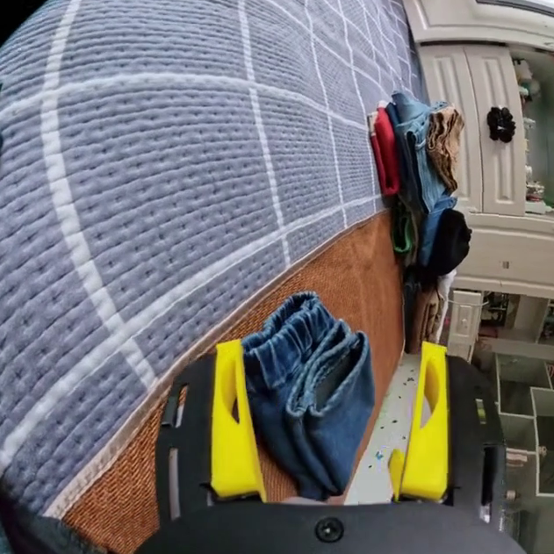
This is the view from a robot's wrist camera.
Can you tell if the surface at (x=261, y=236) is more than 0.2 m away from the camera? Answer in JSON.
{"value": true}

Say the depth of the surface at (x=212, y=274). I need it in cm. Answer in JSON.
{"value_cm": 28.3}

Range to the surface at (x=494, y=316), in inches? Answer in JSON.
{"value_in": 89.7}

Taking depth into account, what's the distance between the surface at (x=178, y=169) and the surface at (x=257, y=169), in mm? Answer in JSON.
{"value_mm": 124}

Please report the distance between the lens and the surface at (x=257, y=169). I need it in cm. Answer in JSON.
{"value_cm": 34.2}

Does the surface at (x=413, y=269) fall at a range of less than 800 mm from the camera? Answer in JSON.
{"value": false}

